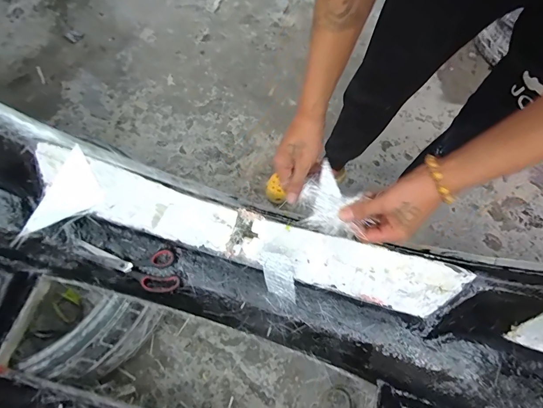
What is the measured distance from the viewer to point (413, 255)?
626 millimetres

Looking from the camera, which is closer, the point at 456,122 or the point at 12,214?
the point at 456,122

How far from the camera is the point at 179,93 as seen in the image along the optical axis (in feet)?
4.11

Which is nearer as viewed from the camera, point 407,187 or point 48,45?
point 407,187

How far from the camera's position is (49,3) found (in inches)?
59.00

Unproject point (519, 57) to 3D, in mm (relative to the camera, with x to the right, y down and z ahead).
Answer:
(383, -225, 474)

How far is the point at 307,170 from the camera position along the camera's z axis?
460 mm

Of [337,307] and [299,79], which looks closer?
[337,307]

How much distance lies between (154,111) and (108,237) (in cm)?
64.5

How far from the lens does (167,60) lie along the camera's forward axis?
129.6 centimetres

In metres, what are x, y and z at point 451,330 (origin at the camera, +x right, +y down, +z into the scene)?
(0.356, 0.249, 0.617)

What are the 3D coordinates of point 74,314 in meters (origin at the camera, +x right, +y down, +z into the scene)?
(-0.539, 0.303, 0.945)

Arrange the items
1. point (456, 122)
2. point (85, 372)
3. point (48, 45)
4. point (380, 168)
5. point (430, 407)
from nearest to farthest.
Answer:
point (430, 407) < point (456, 122) < point (85, 372) < point (380, 168) < point (48, 45)

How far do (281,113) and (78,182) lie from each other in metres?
0.72

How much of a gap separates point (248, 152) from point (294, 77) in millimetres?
367

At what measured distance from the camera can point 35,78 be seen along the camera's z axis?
1303mm

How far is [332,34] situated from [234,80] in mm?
957

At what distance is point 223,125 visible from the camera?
3.907 ft

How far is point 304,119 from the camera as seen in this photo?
1.435 ft

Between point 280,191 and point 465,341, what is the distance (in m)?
0.62

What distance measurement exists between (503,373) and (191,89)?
1.25 meters

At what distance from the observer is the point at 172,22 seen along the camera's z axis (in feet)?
4.59

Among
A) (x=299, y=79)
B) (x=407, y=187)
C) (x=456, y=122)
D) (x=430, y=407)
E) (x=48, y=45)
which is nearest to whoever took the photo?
(x=407, y=187)
